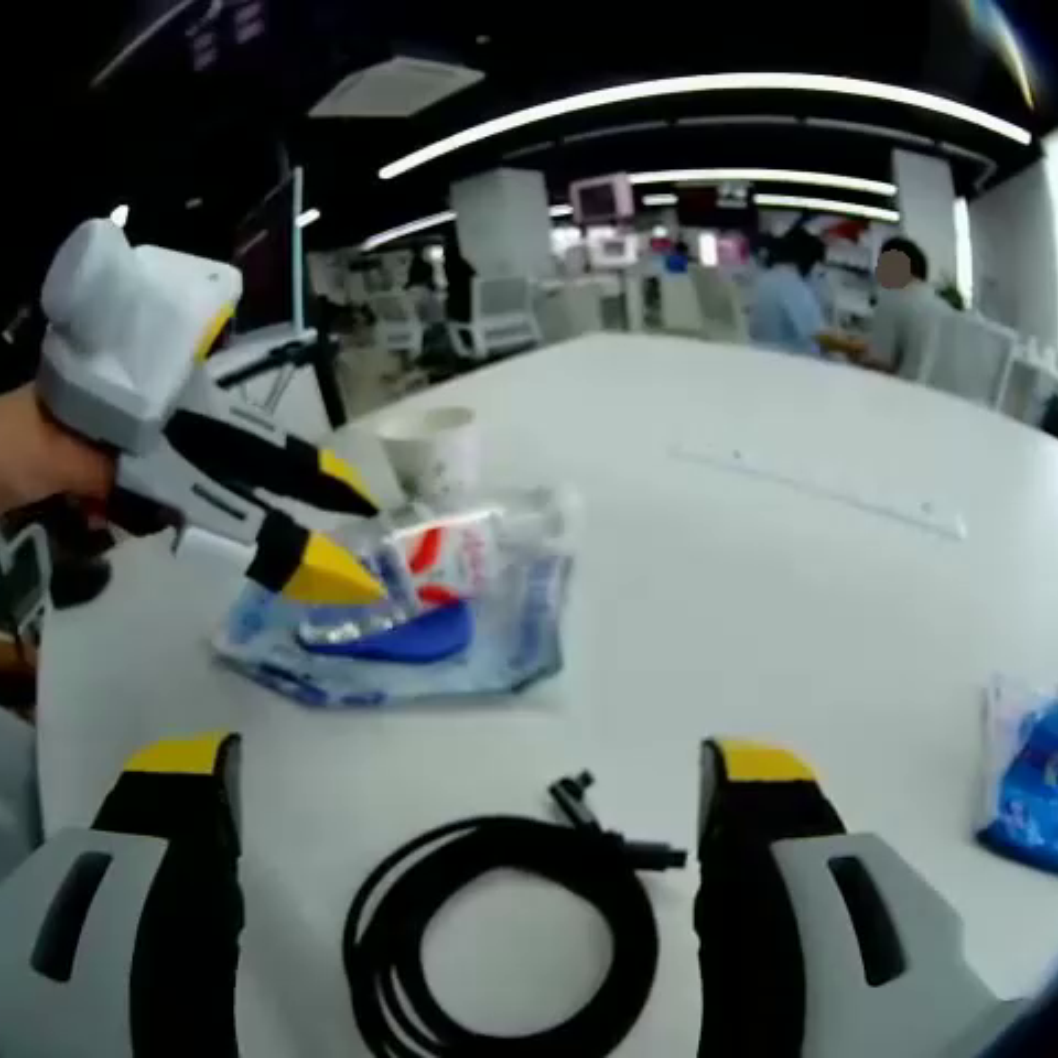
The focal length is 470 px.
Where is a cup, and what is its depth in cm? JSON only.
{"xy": [433, 446], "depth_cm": 30.3}
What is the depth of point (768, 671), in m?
0.187
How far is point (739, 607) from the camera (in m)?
0.227
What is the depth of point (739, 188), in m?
1.984
